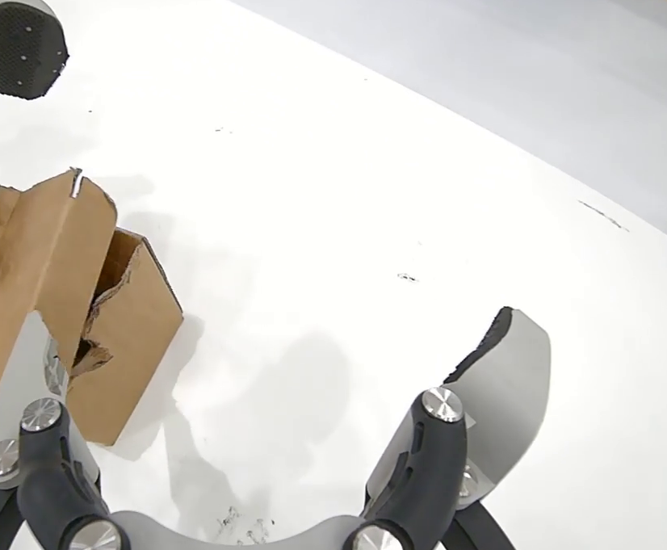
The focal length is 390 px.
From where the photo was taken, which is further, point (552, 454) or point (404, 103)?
point (404, 103)

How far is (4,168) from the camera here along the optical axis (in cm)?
24.7

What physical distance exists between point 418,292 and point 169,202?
0.17 meters

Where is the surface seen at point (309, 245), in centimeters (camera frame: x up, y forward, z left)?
(1.8, 25.1, 2.0)

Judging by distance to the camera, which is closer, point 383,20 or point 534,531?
point 534,531

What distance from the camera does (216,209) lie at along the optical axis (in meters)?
0.25

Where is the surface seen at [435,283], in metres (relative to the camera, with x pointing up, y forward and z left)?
(-0.007, 0.250, -0.058)

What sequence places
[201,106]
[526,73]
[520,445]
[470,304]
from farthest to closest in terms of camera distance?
[526,73] > [201,106] > [470,304] > [520,445]

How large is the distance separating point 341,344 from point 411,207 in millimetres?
109

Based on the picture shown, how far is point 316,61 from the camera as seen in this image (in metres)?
0.34

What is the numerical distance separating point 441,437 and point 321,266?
0.18 metres

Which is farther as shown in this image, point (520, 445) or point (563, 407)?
point (563, 407)

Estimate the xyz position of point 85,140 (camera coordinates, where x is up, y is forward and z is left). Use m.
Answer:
(0.104, 0.269, 0.192)

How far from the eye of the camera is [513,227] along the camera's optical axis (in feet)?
0.91

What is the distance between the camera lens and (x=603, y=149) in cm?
132.7

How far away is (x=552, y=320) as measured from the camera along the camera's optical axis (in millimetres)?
249

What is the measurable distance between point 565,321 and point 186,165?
0.27 metres

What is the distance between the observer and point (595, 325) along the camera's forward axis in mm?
252

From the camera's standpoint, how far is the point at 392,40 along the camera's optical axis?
4.747ft

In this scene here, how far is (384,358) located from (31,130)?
31.5 centimetres

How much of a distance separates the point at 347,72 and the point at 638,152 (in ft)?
4.52

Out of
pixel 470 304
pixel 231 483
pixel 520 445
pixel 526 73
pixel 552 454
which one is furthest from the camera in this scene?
pixel 526 73

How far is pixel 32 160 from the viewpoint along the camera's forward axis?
254 mm
